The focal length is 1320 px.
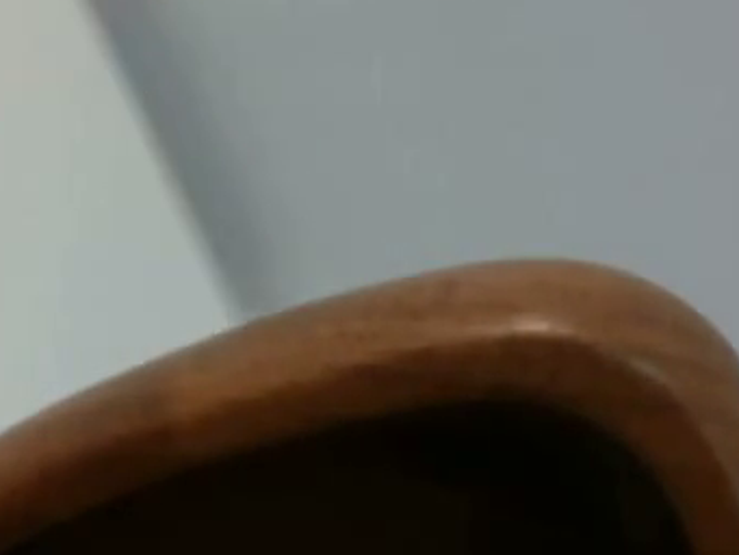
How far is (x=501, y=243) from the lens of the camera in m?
0.552

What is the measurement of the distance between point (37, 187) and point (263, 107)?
0.365ft

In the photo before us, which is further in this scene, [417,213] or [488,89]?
[417,213]

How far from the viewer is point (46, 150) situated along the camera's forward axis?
1.640 feet

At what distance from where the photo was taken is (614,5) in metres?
0.476

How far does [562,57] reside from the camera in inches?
19.47

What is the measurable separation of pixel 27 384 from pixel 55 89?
0.118 metres

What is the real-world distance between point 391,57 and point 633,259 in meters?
0.124

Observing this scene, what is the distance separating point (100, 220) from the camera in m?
0.524

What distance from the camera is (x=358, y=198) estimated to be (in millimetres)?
568

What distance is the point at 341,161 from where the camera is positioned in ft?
1.838

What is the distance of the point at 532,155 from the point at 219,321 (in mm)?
161

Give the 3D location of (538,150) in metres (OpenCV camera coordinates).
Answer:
(0.064, -0.048, 0.520)

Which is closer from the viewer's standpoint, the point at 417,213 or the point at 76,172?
the point at 76,172

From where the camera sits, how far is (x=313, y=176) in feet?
1.874

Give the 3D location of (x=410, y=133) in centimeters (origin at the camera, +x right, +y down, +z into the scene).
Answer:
(1.6, -5.8, 53.8)

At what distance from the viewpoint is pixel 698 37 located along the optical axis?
471mm

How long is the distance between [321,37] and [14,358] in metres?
0.175

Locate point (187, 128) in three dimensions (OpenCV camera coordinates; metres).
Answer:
(-0.080, -0.066, 0.582)

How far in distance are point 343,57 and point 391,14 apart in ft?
0.096
